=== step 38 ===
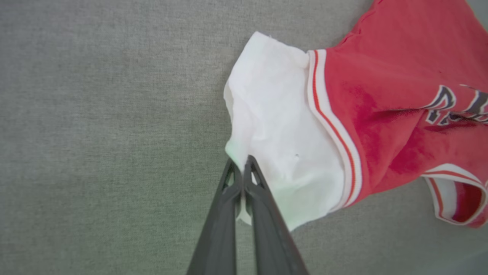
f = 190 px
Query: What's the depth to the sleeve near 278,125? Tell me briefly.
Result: 12.7 centimetres or so.
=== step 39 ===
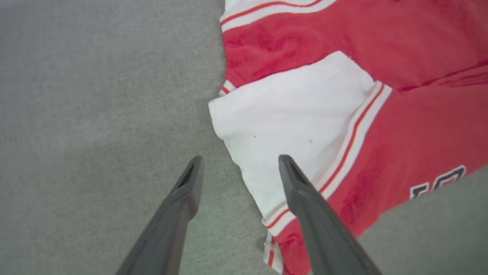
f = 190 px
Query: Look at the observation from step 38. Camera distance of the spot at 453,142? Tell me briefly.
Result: 14.2 centimetres.
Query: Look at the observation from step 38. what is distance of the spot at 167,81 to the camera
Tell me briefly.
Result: About 13.2 centimetres.
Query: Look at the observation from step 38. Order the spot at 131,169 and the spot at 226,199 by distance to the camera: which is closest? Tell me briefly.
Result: Pretty sure it's the spot at 226,199.
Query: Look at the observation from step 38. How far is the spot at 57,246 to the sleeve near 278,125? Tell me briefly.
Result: Estimated: 16.4 centimetres.
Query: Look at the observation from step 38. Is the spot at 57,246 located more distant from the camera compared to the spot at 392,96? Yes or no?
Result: no
